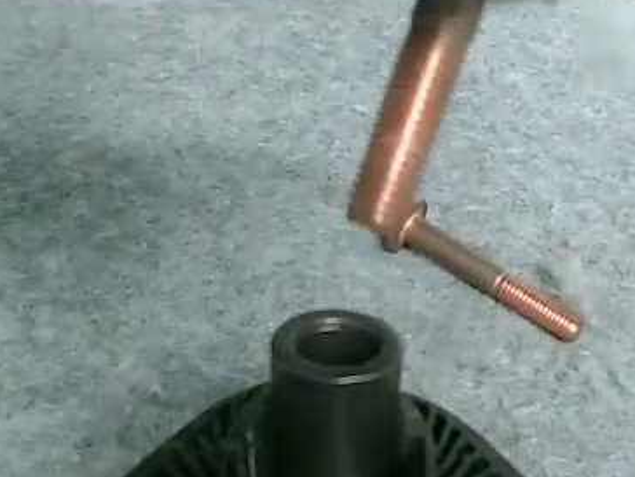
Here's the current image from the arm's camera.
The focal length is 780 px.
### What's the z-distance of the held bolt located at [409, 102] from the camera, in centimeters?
approx. 10.5 centimeters

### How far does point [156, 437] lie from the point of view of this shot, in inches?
approx. 8.2 inches

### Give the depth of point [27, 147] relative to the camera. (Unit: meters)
approx. 0.298 meters

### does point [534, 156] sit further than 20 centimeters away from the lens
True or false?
true

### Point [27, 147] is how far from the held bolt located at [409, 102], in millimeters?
approx. 226 millimeters

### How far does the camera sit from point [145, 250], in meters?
approx. 0.261 meters

